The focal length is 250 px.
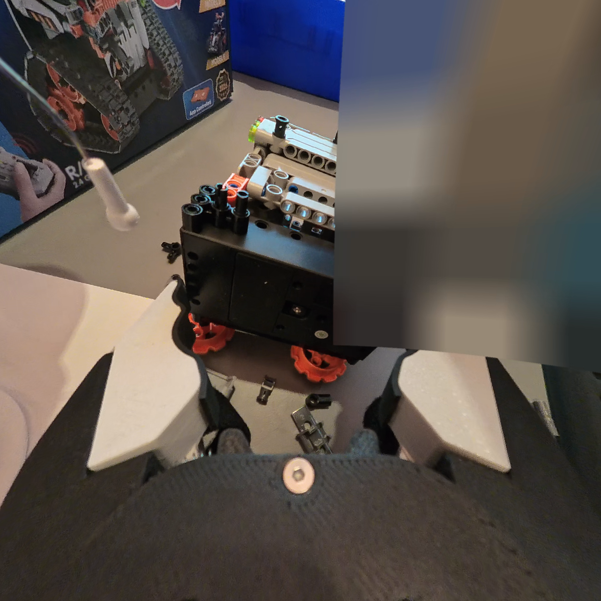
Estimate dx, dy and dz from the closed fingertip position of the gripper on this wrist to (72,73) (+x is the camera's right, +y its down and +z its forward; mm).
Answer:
(-157, -141, 22)

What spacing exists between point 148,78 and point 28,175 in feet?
0.426

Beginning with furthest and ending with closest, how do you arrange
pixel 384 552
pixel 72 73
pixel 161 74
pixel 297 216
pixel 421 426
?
pixel 161 74 > pixel 72 73 > pixel 297 216 > pixel 421 426 > pixel 384 552

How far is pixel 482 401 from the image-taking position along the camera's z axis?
0.067 meters

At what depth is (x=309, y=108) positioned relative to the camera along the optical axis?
1.211 ft

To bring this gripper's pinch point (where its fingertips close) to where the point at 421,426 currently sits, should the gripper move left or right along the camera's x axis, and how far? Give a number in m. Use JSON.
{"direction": "right", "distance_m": 0.030}

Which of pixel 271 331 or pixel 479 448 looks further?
pixel 271 331

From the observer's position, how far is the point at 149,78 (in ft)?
0.731

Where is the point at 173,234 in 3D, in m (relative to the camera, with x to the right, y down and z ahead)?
(-0.107, -0.055, 0.213)

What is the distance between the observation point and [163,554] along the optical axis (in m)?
0.040

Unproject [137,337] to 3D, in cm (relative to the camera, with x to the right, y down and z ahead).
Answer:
(-5.7, 1.3, 8.8)

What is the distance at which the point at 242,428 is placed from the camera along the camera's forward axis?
5.97 inches

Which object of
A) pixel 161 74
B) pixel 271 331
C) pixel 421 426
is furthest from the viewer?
pixel 161 74

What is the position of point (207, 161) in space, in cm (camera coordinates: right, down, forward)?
(-9.9, -14.7, 26.8)

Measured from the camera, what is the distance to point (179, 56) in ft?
0.785

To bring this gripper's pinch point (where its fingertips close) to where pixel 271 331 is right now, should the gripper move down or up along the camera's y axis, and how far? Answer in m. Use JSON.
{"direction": "down", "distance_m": 0.033}

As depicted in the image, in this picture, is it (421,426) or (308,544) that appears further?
(421,426)

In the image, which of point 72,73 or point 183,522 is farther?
point 72,73

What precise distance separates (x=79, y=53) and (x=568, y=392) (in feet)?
1.424

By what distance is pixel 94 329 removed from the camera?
161 mm

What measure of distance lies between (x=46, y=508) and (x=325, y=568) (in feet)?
0.174

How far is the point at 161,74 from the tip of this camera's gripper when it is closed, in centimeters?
24.3

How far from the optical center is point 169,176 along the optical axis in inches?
9.67

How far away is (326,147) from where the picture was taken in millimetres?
142

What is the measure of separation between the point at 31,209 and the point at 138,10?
0.171 metres

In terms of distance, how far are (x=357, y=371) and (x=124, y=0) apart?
31.7 centimetres

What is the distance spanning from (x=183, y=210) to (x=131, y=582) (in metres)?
0.096
